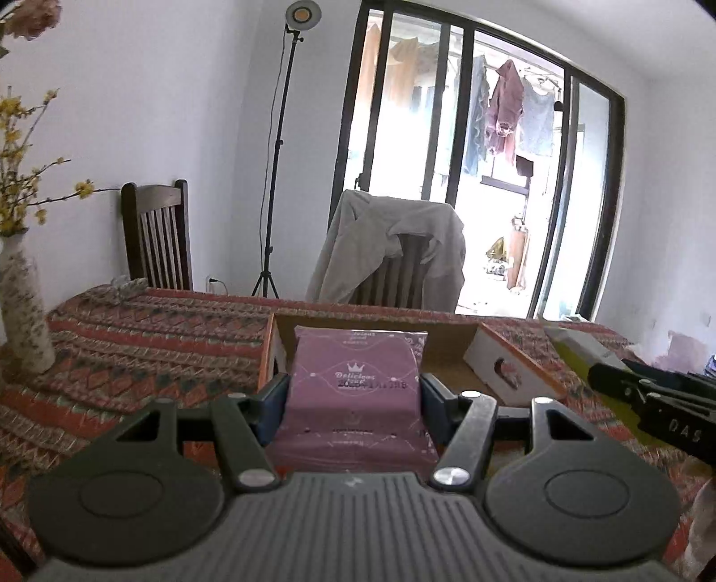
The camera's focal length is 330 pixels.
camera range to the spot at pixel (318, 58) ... 1600 mm
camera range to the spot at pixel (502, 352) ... 448 mm
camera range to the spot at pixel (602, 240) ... 2266 mm
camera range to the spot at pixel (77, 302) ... 501 mm
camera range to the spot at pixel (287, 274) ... 1944 mm
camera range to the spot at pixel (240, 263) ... 1885 mm
